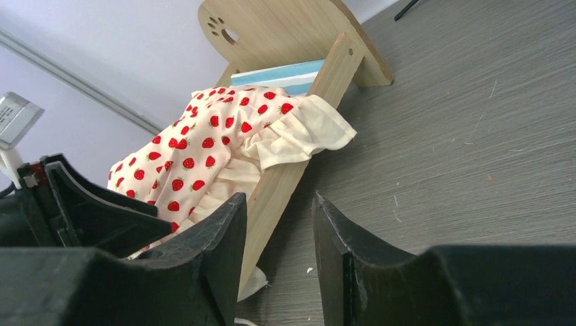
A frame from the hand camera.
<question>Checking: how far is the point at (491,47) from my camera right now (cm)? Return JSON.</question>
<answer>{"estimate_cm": 39.7}</answer>
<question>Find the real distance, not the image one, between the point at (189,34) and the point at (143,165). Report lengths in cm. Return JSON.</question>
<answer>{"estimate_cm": 44.1}</answer>
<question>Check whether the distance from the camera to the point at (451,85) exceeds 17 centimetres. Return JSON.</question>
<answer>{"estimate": true}</answer>
